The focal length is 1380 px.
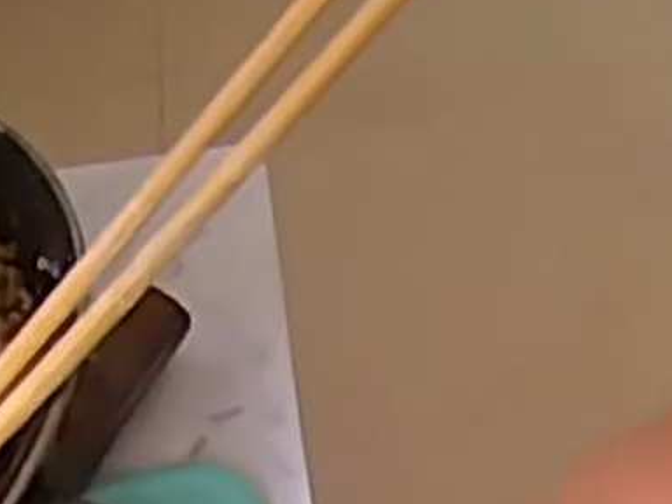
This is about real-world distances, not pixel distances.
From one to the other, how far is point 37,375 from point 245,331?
202 millimetres

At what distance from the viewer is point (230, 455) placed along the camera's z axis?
52.0cm

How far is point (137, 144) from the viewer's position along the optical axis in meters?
2.091

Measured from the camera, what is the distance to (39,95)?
208.0 cm

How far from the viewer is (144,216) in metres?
0.379

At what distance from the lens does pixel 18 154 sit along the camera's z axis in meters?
0.473

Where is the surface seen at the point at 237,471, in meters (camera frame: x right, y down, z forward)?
(-0.036, 0.081, 0.513)

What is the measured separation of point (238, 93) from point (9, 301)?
0.121 m

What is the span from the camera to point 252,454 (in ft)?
1.703

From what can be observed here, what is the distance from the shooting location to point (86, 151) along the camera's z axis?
2104 millimetres

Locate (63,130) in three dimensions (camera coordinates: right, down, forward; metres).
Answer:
(-0.394, -0.177, 2.106)

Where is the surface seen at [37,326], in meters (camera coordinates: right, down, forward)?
(-0.078, 0.020, 0.379)

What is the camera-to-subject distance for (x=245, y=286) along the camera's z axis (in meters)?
0.584

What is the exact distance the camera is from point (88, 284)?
1.245ft
